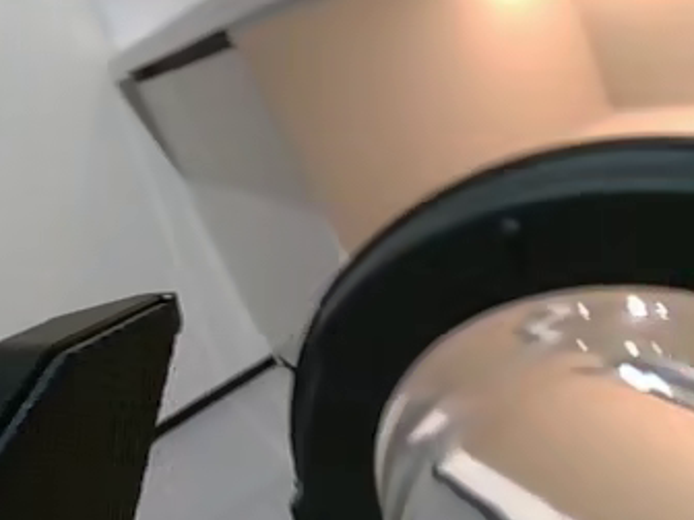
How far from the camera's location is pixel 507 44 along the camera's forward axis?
1.083 m

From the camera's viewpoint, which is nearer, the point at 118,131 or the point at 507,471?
the point at 507,471

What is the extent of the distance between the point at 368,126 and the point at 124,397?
0.947m

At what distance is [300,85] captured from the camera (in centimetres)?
97.6

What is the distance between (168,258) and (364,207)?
2.795ft

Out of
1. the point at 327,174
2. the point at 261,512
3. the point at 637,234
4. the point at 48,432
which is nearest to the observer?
the point at 48,432

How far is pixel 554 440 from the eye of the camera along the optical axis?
34.3cm

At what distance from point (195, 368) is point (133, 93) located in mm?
613

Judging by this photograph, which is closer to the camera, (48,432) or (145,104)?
(48,432)

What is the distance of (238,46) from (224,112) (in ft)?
0.807

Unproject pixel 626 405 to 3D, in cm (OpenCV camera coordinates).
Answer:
(11.7, 6.1, 33.0)

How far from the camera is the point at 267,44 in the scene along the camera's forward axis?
95.1 cm

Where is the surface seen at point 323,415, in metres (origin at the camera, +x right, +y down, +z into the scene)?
(-0.012, 0.085, 0.449)

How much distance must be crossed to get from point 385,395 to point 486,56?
75.6 centimetres

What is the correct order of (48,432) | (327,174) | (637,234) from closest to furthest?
(48,432) < (637,234) < (327,174)

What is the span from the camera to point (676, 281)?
327 mm

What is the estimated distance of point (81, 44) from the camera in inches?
64.64

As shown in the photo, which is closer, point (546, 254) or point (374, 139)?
point (546, 254)

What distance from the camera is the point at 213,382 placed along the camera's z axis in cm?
188.8

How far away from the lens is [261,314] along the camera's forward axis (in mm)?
1767

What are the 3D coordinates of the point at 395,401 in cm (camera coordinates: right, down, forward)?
(2.6, 7.3, 42.0)

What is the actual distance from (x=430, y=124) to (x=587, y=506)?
77.5 centimetres

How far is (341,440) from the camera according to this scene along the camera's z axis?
45.1 cm
